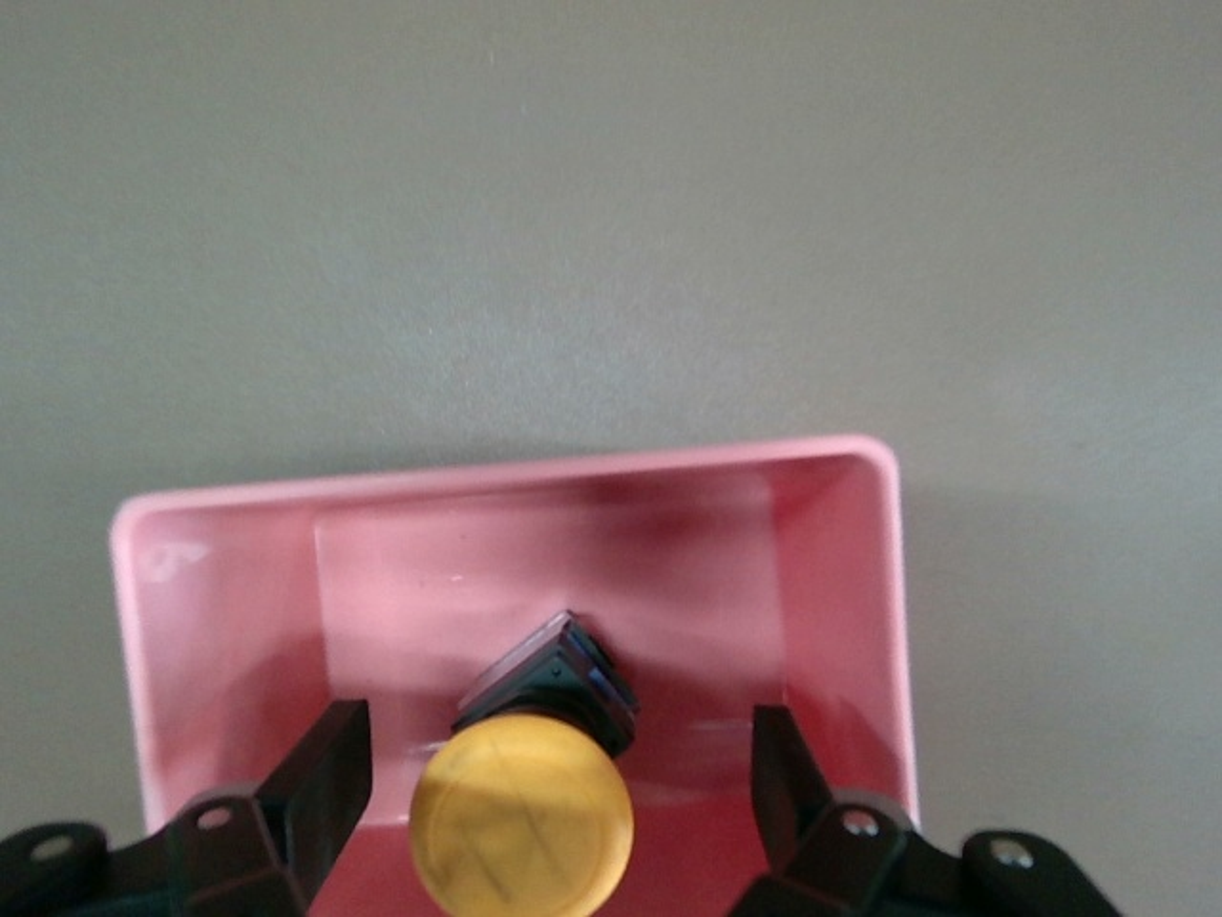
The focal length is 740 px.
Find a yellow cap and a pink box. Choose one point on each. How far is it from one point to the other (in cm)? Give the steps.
Yellow cap: pixel (520, 807), depth ~ 12.5 cm
Pink box: pixel (736, 574), depth ~ 20.3 cm
Gap across the image ~ 5.6 cm
Depth gap = 20.3 - 12.5 = 7.8 cm
Distance = sqrt(gap across the image**2 + depth gap**2) = sqrt(5.6**2 + 7.8**2) = 9.6 cm
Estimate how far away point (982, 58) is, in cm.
20.1
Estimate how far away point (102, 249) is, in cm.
20.1
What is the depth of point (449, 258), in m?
0.20
